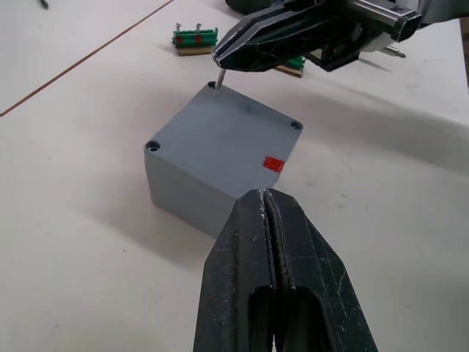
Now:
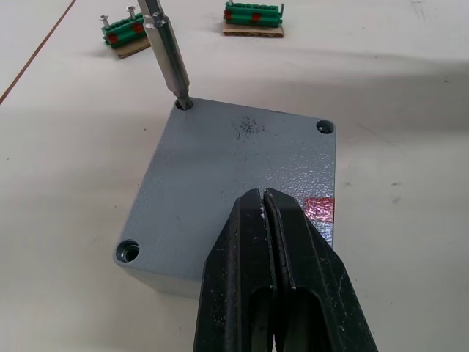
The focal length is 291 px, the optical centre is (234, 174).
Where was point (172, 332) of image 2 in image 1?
[154, 230]
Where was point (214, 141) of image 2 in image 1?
[224, 111]
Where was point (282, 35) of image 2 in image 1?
[300, 76]
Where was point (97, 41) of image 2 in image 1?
[166, 39]
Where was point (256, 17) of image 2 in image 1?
[286, 59]
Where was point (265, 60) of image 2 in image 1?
[282, 89]
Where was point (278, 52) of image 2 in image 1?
[293, 86]
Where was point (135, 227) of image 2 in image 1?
[161, 137]
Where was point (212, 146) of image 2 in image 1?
[222, 113]
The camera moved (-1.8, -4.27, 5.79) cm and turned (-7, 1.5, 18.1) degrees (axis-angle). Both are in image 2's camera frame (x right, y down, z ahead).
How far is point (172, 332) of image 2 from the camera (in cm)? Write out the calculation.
Match in image 1: (154, 230)
Lens distortion: small
Without the rotation = (154, 230) rotated by (7, -1.5, -18.1) degrees = (163, 217)
Disparity in y = 217 − 332 = -115 px
Pixels from centre = 217 − 174 = 43 px
Depth = (focal length × move down − pixels from centre × move ahead) ÷ disparity = (291 × (-4.27) − 43 × 5.79) ÷ (-115) = (-1242.57 − 248.97) ÷ (-115) = -1491.54 ÷ (-115) = 13.0 cm
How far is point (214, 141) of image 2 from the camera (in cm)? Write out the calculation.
Match in image 1: (224, 111)
Lens distortion: small
Without the rotation = (224, 111) rotated by (7, -1.5, -18.1) degrees = (191, 81)
Disparity in y = 81 − 141 = -60 px
Pixels from centre = 81 − 174 = -93 px
Depth = (focal length × move down − pixels from centre × move ahead) ÷ disparity = (291 × (-4.27) − (-93) × 5.79) ÷ (-60) = (-1242.57 − (-538.47)) ÷ (-60) = -704.1 ÷ (-60) = 11.7 cm
